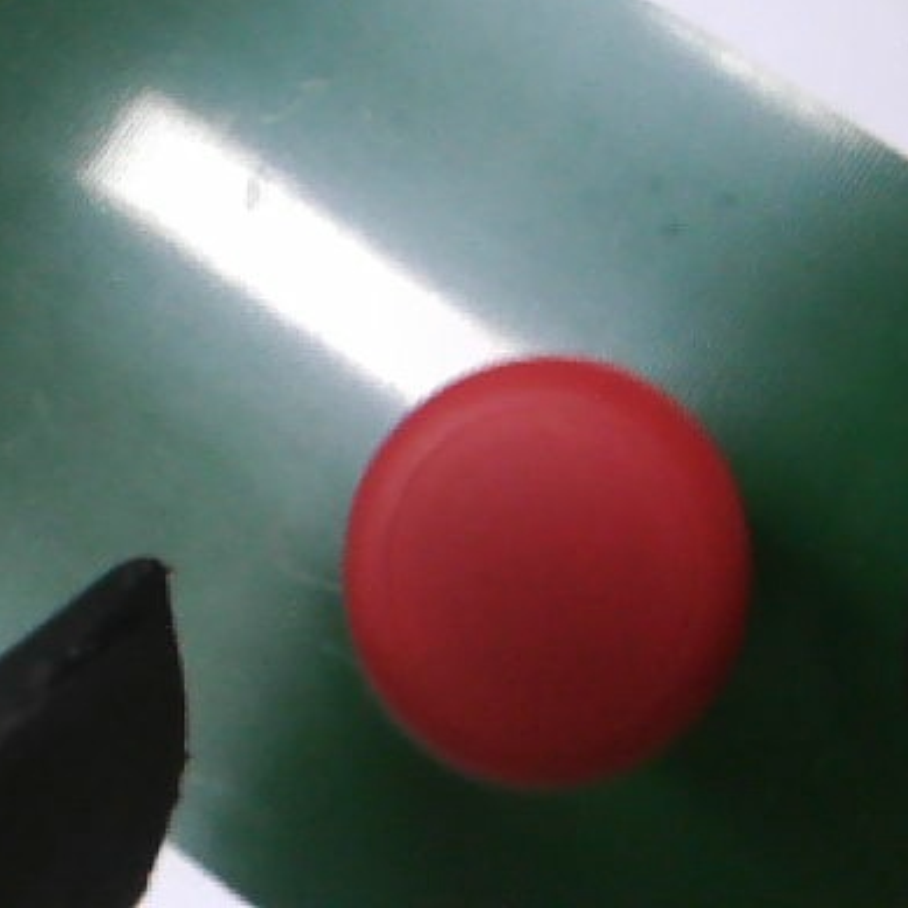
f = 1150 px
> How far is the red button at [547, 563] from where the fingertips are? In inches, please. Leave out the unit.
0.3
